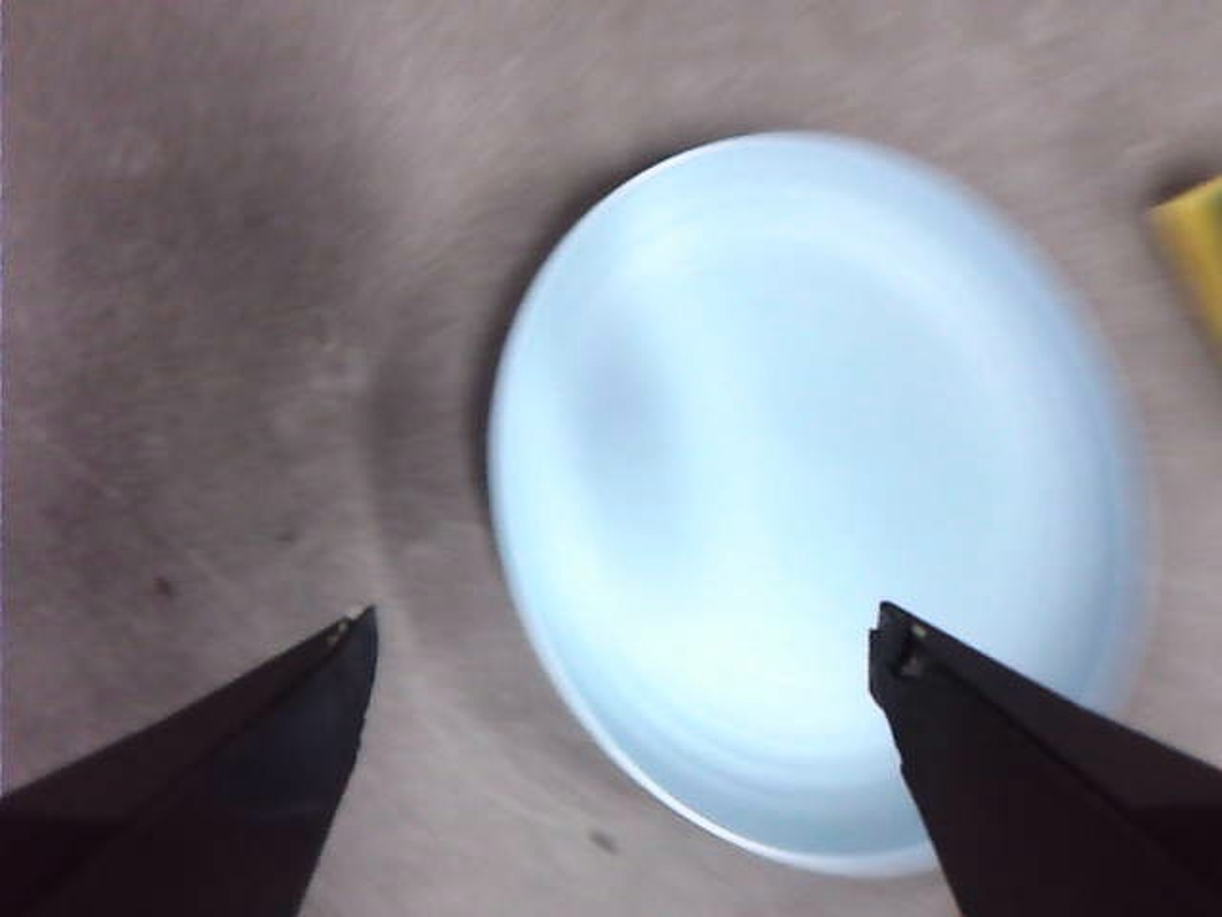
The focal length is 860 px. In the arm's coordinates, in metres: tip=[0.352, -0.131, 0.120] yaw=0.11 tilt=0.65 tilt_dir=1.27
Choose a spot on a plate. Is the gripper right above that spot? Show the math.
Plate: pixel (814, 488)
Where the gripper would land: (507, 649)
Gap right in the image ≈ 0.095 m
Gap up in the image ≈ 0.049 m
Image right, in the arm's axes = (cos(yaw), sin(yaw)) = (cos(0.11), sin(0.11)) = (0.994, 0.110)
Image up, in the arm's axes = (-sin(yaw), cos(yaw)) = (-0.110, 0.994)
Move = gap right × image right + gap up × image up = 0.095 × (0.994, 0.110) + 0.049 × (-0.110, 0.994) = (0.089, 0.059) m
Target = tip + move = (0.352, -0.131) + (0.089, 0.059) = (0.441, -0.072) m
Distance to move = √(0.089² + 0.059²) = 0.107 m
Lined up (within 0.02 m)? 0.107 ≥ 0.02, so no
